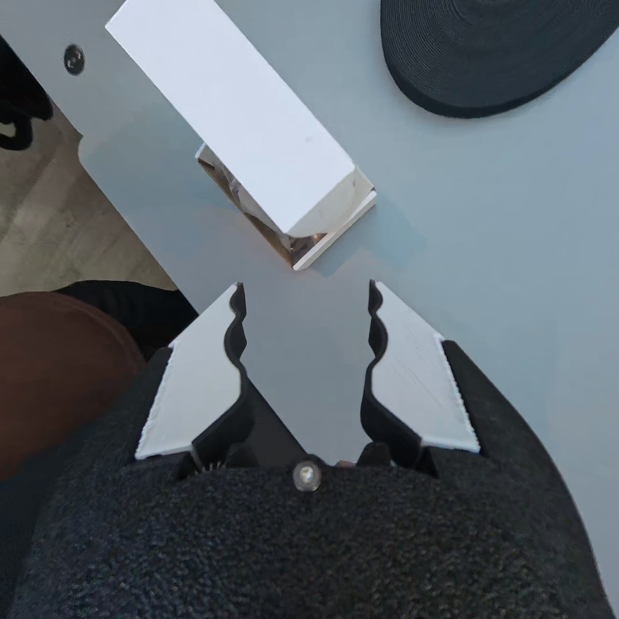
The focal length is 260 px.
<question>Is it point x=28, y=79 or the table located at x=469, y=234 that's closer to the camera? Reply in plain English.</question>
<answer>The nearer to the camera, of point x=28, y=79 and the table located at x=469, y=234, is the table located at x=469, y=234.</answer>
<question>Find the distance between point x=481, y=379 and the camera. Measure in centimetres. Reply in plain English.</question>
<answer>The camera is separated from point x=481, y=379 by 7.9 centimetres.</answer>
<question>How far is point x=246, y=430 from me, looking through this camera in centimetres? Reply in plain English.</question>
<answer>Relative to the camera, point x=246, y=430 sits at a depth of 7.3 centimetres.</answer>
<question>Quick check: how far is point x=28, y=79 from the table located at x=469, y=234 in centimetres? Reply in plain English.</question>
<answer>The distance from point x=28, y=79 to the table located at x=469, y=234 is 98.9 centimetres.</answer>
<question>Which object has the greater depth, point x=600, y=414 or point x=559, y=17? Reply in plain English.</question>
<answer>Of point x=600, y=414 and point x=559, y=17, the more distant from the viewpoint is point x=600, y=414.</answer>
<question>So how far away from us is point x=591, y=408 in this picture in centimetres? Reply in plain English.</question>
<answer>In this image, the depth of point x=591, y=408 is roughly 27.3 centimetres.</answer>
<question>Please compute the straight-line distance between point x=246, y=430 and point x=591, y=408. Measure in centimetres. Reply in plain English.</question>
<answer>The Euclidean distance from point x=246, y=430 to point x=591, y=408 measures 37.9 centimetres.</answer>
